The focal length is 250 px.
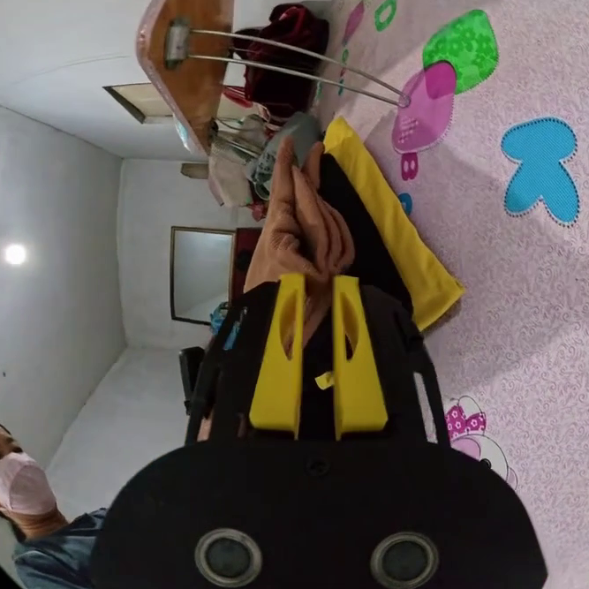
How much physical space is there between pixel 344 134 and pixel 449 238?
0.27m

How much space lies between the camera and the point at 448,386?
280mm

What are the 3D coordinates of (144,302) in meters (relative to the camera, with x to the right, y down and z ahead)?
(-3.389, 0.226, 5.098)

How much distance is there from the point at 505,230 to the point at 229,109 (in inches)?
107.84

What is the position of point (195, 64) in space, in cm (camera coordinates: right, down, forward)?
(-24.2, -51.5, 39.2)

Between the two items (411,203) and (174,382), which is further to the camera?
(174,382)

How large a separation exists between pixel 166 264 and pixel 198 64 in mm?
5130

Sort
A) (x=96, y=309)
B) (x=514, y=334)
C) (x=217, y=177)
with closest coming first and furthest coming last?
(x=514, y=334), (x=217, y=177), (x=96, y=309)

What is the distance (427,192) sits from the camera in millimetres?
317

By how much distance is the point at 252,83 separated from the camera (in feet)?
2.63

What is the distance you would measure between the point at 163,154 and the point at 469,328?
5283 millimetres

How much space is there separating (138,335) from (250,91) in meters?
5.98

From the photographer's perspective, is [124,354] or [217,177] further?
[124,354]

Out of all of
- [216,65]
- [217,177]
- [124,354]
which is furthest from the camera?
[124,354]

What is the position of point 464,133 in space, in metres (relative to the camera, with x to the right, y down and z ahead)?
(0.217, -0.204, 0.229)

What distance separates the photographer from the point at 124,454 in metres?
2.69

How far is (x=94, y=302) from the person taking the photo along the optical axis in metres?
3.87

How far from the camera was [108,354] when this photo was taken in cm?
435.8

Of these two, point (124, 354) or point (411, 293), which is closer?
point (411, 293)

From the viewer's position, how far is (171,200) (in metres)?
4.51

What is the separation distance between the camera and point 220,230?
4.73 metres

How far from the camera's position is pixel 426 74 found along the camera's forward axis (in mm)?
272

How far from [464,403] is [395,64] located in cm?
61.0
